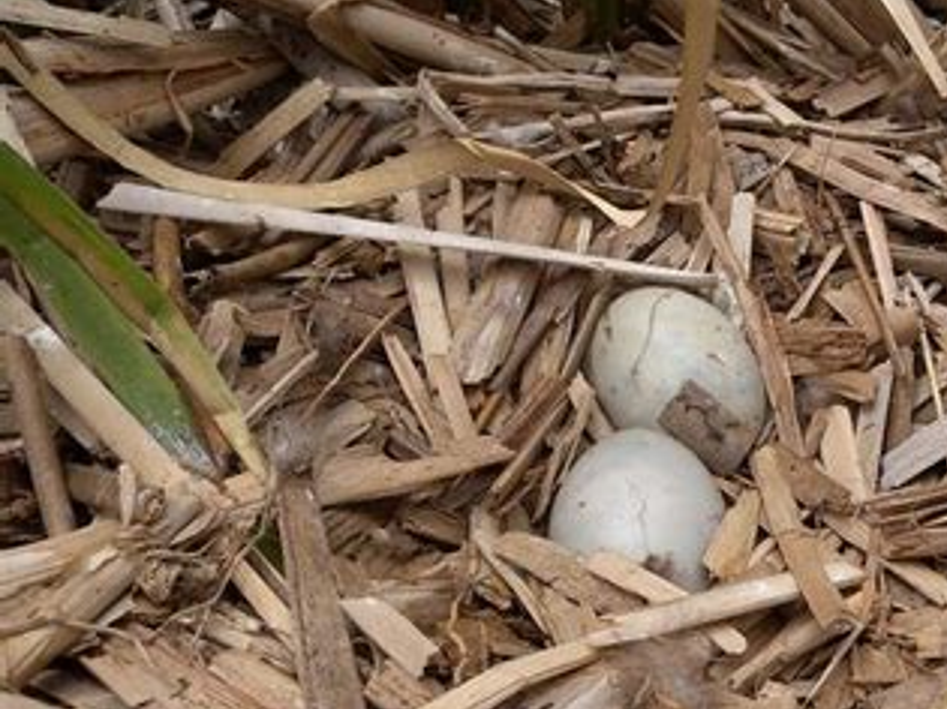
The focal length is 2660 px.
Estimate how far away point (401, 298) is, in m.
1.361
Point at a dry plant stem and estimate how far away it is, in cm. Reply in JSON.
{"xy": [377, 232], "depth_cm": 132.5}
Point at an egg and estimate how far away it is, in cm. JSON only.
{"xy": [674, 368], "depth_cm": 131.9}
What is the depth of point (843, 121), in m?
1.471
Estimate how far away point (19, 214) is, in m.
1.235
